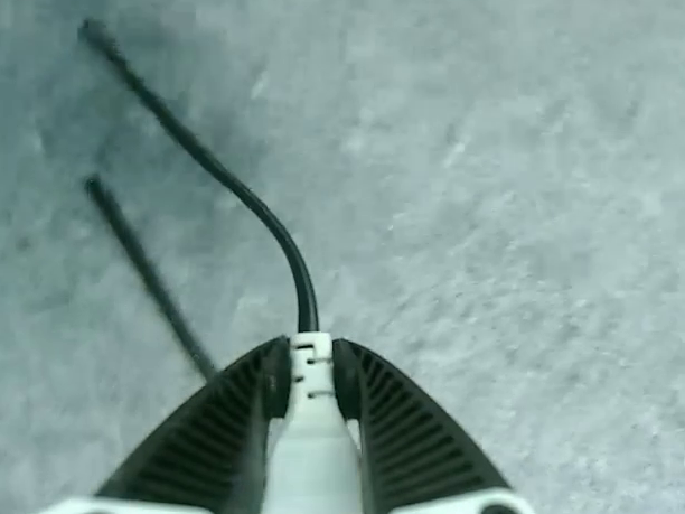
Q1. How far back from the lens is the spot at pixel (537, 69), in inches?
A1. 7.4 inches, roughly.

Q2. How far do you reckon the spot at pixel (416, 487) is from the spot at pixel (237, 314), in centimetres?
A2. About 11.1 centimetres, straight-line.

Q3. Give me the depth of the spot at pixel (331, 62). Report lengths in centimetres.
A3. The depth is 17.8 centimetres.

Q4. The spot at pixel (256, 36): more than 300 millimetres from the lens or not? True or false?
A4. false

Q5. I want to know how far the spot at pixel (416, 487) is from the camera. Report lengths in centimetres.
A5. I'd estimate 8.3 centimetres.

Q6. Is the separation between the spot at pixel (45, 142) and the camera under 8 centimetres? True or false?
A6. false

